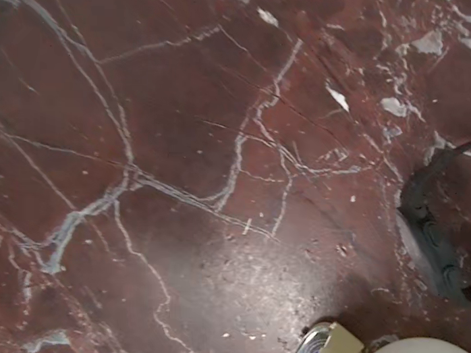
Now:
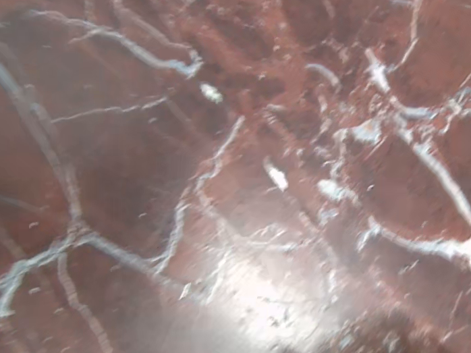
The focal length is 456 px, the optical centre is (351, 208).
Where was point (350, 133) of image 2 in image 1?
[412, 47]
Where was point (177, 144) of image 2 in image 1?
[233, 74]
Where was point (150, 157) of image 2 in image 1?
[206, 90]
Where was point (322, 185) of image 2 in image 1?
[385, 104]
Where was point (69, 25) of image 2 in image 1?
out of view
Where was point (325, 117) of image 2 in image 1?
[386, 32]
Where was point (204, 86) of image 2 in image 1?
[260, 11]
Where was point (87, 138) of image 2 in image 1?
[139, 76]
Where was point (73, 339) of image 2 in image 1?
[131, 289]
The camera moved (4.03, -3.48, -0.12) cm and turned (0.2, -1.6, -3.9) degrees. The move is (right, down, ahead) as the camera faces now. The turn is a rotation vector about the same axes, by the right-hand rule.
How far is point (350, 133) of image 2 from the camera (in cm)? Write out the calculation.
Same point in image 1: (412, 47)
Lens distortion: small, but non-square pixels can throw off triangulation
Depth by eye ~ 21.7 cm
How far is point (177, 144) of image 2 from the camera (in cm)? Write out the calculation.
Same point in image 1: (233, 74)
Lens distortion: small, but non-square pixels can throw off triangulation
Depth by eye ~ 23.1 cm
